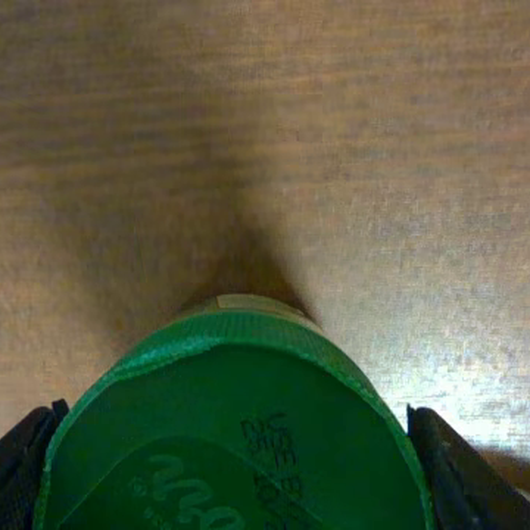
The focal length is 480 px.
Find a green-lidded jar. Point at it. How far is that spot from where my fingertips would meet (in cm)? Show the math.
Where the fingertips would meet: pixel (222, 439), depth ≈ 9.5 cm
Green-lidded jar: pixel (233, 433), depth ≈ 7.2 cm
Forward = object depth - fingertip depth = 7.2 - 9.5 = -2.3 cm
Right of the fingertips ≈ 0.2 cm
Down from the fingertips ≈ -0.9 cm
Total distance = sqrt(forward^2 + right^2 + down^2) = sqrt((-2.3)^2 + 0.2^2 + (-0.9)^2) = 2.5 cm
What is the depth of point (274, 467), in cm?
7.1
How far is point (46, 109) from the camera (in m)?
0.152
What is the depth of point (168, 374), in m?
0.073
